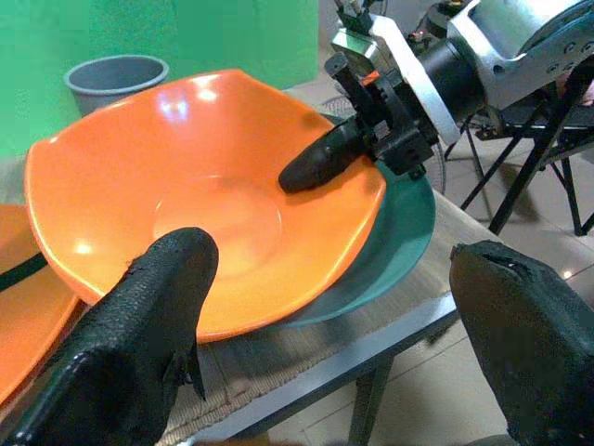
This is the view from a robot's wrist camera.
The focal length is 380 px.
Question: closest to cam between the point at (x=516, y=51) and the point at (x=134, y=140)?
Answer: The point at (x=516, y=51) is closer to the camera.

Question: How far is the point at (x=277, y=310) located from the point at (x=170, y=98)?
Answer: roughly 7.5 in

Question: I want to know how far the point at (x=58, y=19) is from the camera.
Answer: It's about 13.0 in away.

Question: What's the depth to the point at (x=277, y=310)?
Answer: The depth is 7.0 in.

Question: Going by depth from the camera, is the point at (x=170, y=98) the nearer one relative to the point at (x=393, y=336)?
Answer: No

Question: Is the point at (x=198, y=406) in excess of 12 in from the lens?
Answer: No

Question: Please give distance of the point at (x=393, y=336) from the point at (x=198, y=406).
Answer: Straight line: 4.7 in.

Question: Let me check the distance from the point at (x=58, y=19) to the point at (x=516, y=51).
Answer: That's roughly 14.3 in.

